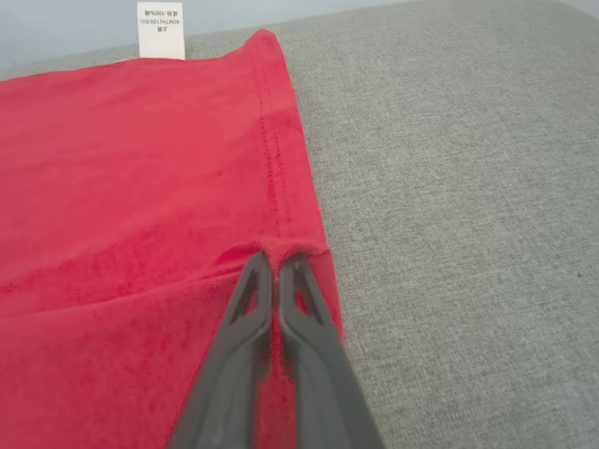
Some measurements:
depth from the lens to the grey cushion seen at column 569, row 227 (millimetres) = 156
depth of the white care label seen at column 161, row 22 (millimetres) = 222
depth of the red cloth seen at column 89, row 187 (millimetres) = 172
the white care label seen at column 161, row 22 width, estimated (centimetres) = 2.5
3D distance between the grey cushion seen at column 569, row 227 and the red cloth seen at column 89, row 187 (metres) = 0.199
